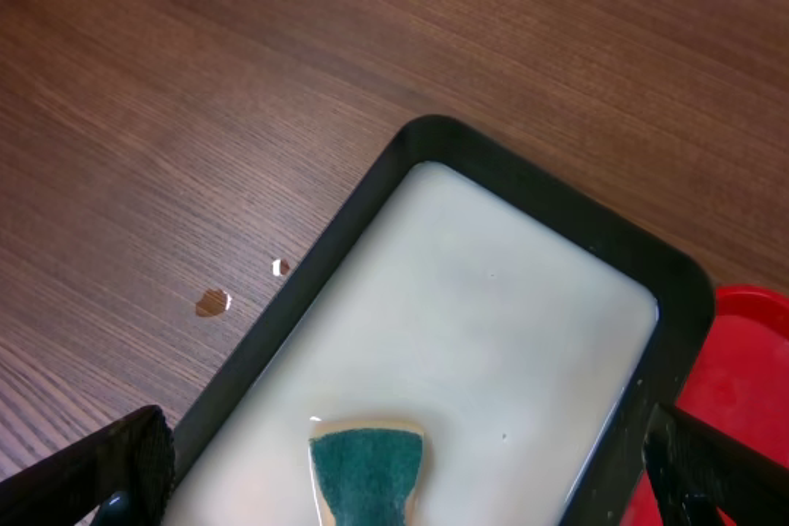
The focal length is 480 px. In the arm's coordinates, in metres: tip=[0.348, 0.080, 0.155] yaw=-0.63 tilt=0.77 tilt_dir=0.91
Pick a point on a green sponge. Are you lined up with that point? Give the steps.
Green sponge: pixel (368, 471)
Where the gripper would land if it went straight down: (396, 422)
Gap right in the image ≈ -0.014 m
Gap up in the image ≈ -0.024 m
Image right, in the arm's axes = (cos(yaw), sin(yaw)) = (cos(-0.63), sin(-0.63)) = (0.808, -0.589)
Image up, in the arm's axes = (-sin(yaw), cos(yaw)) = (0.589, 0.808)
Move = gap right × image right + gap up × image up = -0.014 × (0.808, -0.589) + (-0.024) × (0.589, 0.808) = (-0.025, -0.011) m
New position = tip + move = (0.348, 0.080) + (-0.025, -0.011) = (0.323, 0.069) m
Length of the move = √((-0.025)² + (-0.011)²) = 0.027 m
Lined up (within 0.02 m)? 0.027 ≥ 0.02, so no
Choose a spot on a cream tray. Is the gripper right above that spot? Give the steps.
Cream tray: pixel (526, 168)
Where the gripper would land if it went straight down: (396, 422)
Gap right in the image ≈ 0.068 m
Gap up in the image ≈ 0.131 m
Image right, in the arm's axes = (cos(yaw), sin(yaw)) = (cos(-0.63), sin(-0.63)) = (0.808, -0.589)
Image up, in the arm's axes = (-sin(yaw), cos(yaw)) = (0.589, 0.808)
Move = gap right × image right + gap up × image up = 0.068 × (0.808, -0.589) + 0.131 × (0.589, 0.808) = (0.132, 0.066) m
New position = tip + move = (0.348, 0.080) + (0.132, 0.066) = (0.480, 0.146) m
Length of the move = √(0.132² + 0.066²) = 0.148 m
Lined up (within 0.02 m)? 0.148 ≥ 0.02, so no
